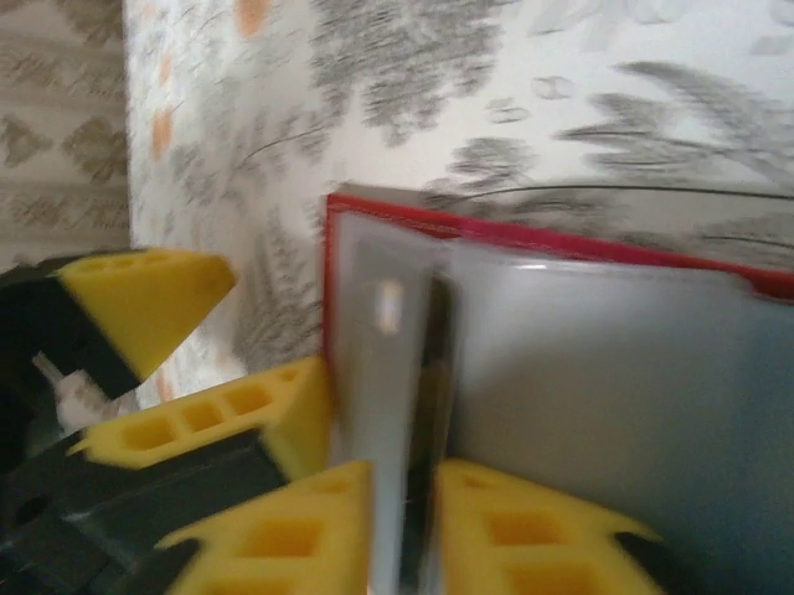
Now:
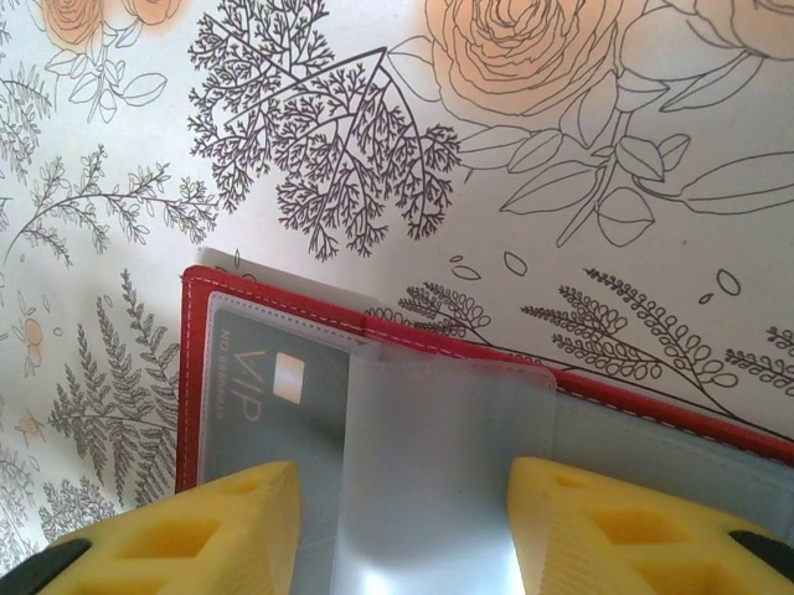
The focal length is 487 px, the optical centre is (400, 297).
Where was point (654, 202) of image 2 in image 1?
out of view
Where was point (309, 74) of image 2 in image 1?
out of view
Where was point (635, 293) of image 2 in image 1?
[693, 69]
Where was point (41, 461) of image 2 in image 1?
hidden
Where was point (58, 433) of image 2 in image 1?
[236, 363]
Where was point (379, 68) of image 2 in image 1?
out of view
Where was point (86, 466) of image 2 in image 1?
hidden
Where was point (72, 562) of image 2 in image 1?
on the gripper
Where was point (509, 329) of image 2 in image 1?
[557, 162]
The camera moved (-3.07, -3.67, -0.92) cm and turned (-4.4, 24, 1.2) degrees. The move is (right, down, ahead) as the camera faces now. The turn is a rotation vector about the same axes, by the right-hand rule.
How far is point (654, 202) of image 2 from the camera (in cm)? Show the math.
In image 1: out of view, so can't triangulate
Depth ≈ 8.0 cm
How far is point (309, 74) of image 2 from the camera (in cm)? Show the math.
In image 1: out of view, so can't triangulate
Depth ≈ 11.0 cm
